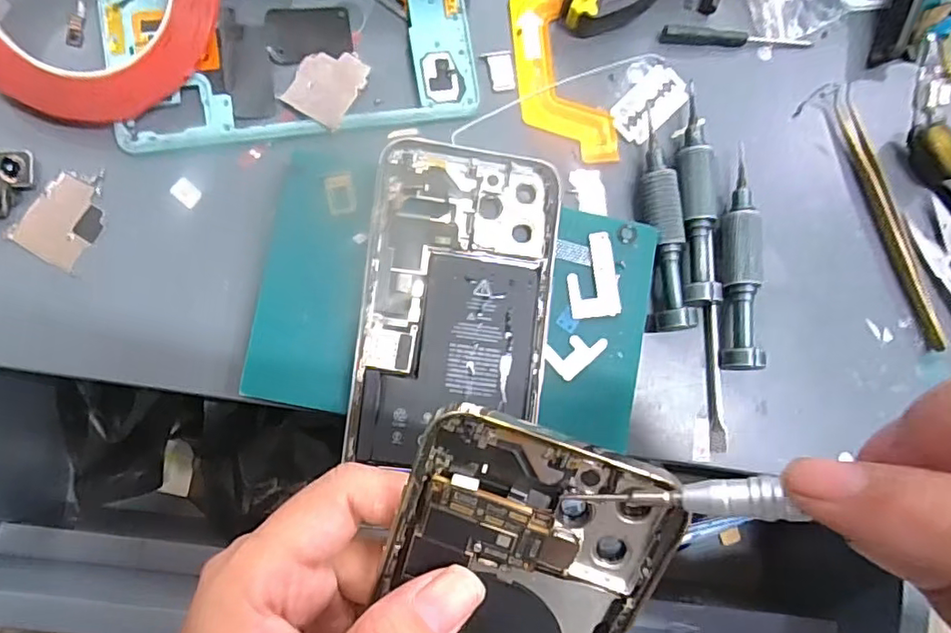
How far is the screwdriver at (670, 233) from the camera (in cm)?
26.8
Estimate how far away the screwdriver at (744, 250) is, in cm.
27.2
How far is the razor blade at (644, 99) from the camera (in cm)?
27.9
